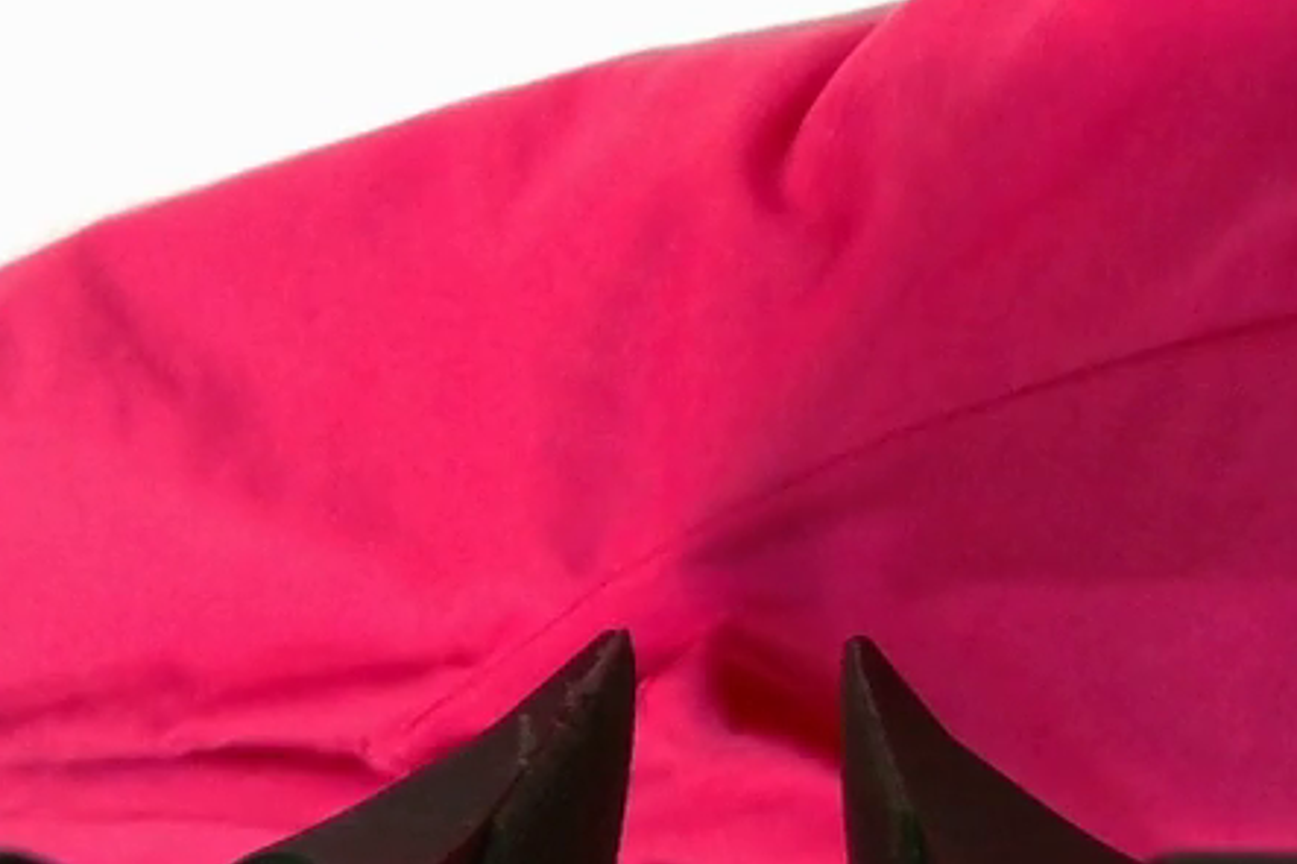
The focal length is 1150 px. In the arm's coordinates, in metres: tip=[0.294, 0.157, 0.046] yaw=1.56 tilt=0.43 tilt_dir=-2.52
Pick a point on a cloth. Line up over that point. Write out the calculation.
Cloth: at (1152, 326)
Going straight down, the gripper lands at: (773, 584)
Gap right in the image ≈ 0.047 m
Gap up in the image ≈ 0.044 m
Image right, in the arm's axes = (cos(yaw), sin(yaw)) = (cos(1.56), sin(1.56)) = (0.011, 1.000)
Image up, in the arm's axes = (-sin(yaw), cos(yaw)) = (-1.000, 0.011)
Move = gap right * image right + gap up * image up = 0.047 * (0.011, 1.000) + 0.044 * (-1.000, 0.011) = (-0.043, 0.047) m
New position = tip + move = (0.294, 0.157) + (-0.043, 0.047) = (0.251, 0.204) m
Distance to move = sqrt((-0.043)^2 + 0.047^2) = 0.064 m
Lined up before moving (within 0.02 m)? 0.064 >= 0.02, so no
